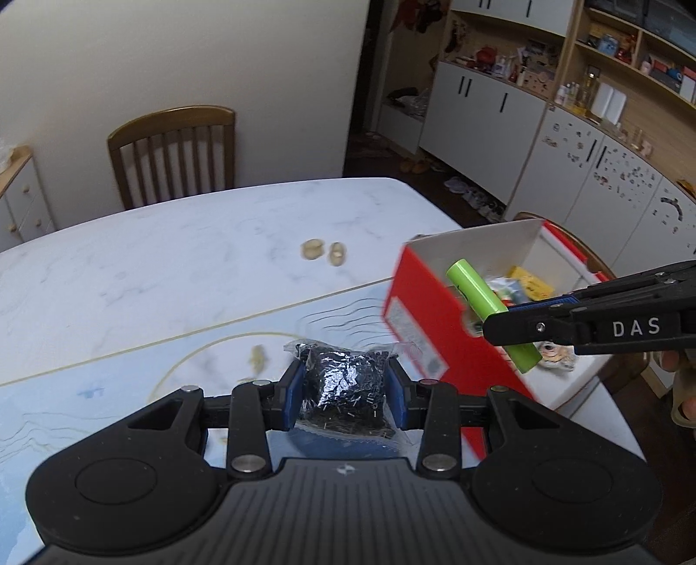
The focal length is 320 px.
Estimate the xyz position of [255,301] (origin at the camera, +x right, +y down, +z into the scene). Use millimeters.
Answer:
(-105, 14, 380)

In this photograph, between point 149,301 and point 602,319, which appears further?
point 149,301

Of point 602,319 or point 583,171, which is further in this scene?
point 583,171

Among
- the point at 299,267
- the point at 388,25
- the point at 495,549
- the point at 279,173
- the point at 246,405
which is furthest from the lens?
the point at 388,25

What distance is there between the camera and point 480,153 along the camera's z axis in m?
2.025

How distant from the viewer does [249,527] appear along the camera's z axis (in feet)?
0.136

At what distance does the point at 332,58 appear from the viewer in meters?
1.033

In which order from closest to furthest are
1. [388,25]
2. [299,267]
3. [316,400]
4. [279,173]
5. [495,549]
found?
[495,549], [316,400], [299,267], [279,173], [388,25]

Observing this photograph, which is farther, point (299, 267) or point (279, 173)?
point (279, 173)

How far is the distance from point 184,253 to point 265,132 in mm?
914

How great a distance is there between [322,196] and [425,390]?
0.516 metres

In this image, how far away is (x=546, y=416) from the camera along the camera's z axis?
0.073 metres

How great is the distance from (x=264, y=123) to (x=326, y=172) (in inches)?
15.75

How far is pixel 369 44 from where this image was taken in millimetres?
2400

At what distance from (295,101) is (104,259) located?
1001mm

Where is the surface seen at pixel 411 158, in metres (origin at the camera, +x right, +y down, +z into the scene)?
(0.590, -1.152, 2.663)

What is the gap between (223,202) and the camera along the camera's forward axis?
1.705 ft

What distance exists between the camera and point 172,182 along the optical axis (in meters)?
1.014

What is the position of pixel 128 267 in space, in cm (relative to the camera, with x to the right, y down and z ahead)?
(-30.2, -3.1, 38.4)

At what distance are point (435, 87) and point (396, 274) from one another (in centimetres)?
250.0

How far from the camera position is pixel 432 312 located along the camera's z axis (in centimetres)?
29.6

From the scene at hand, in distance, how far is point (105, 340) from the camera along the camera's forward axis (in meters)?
0.302

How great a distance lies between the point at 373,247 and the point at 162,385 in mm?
345
